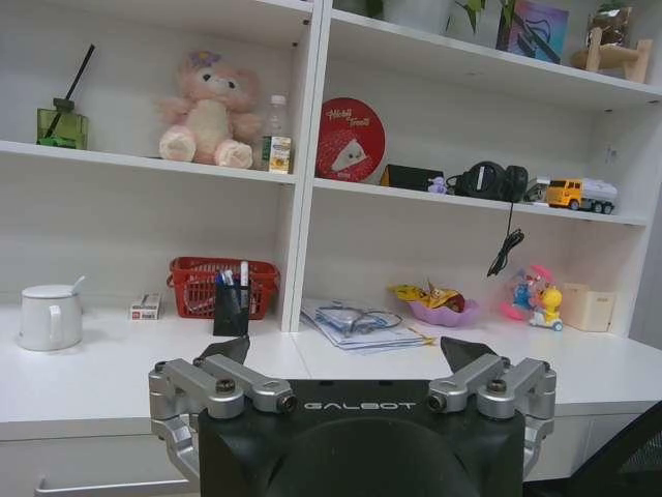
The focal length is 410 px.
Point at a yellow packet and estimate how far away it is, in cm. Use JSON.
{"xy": [439, 300], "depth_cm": 107.5}
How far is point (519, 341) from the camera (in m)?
1.022
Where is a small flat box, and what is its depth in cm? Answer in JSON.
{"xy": [146, 305], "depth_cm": 89.7}
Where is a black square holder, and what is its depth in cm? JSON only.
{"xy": [231, 308], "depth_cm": 82.4}
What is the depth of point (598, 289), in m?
1.241
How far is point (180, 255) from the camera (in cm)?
104.5
